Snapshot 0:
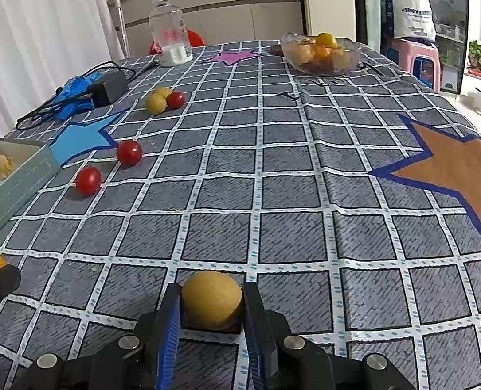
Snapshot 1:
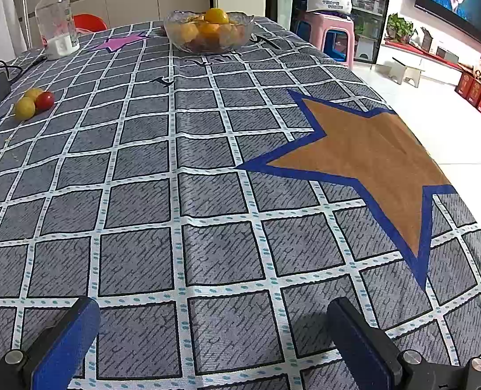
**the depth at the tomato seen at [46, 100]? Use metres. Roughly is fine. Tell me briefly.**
0.23 meters.

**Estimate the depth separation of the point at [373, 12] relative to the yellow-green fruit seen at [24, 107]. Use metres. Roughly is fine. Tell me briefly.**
1.39 meters, approximately.

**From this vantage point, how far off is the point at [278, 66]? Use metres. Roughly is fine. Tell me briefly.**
I'd say 0.29 meters.

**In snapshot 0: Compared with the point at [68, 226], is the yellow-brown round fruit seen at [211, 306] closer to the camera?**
yes

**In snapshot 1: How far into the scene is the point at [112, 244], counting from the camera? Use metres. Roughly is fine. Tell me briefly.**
Looks like 0.13 meters.

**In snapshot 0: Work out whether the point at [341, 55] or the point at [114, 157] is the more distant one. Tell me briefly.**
The point at [341, 55], it's more distant.

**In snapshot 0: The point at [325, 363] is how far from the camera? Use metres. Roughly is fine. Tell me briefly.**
About 0.06 meters from the camera.

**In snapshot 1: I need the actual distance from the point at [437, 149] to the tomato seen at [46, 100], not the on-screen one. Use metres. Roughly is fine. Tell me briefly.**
They're about 1.68 meters apart.

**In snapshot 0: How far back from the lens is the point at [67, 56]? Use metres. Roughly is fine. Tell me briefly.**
Looks like 1.02 meters.

